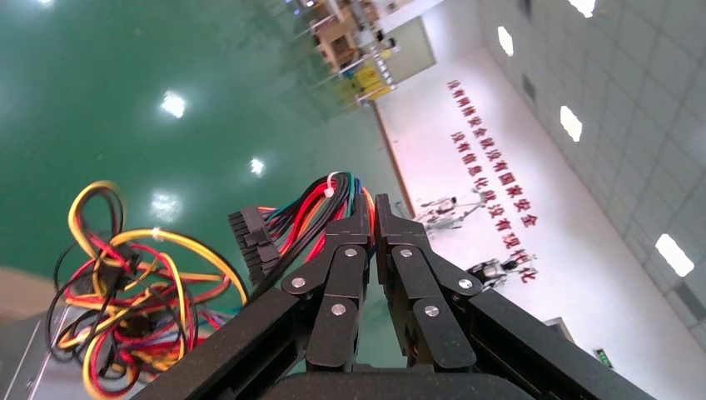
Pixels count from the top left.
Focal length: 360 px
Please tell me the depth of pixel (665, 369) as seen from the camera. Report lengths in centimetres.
Roughly 402.2 centimetres from the viewpoint.
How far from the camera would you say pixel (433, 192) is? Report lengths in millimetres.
That's 5544 millimetres.
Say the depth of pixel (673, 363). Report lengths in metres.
4.016 metres.
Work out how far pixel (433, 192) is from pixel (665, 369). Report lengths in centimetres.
Around 340.1 centimetres, point to point.
